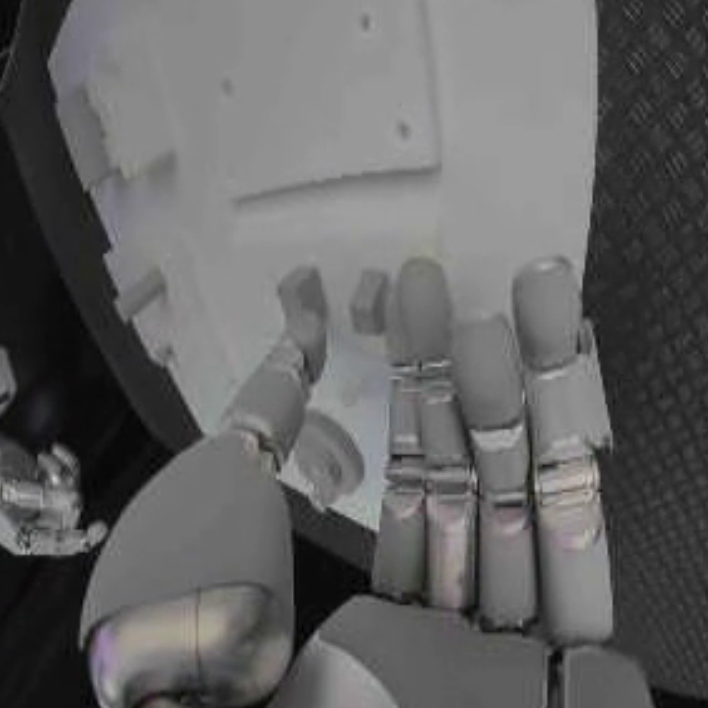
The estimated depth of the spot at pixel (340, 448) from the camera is 7.4 inches.
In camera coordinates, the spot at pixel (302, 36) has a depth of 3.5 inches.
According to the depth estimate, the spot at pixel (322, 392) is 7.3 inches from the camera.
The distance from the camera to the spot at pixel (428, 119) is 3.3 inches.
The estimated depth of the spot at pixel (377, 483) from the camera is 7.9 inches.
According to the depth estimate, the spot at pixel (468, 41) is 2.9 inches from the camera.
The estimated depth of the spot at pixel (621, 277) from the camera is 3.2 inches.
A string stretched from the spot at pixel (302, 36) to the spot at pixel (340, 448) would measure 6.1 inches.
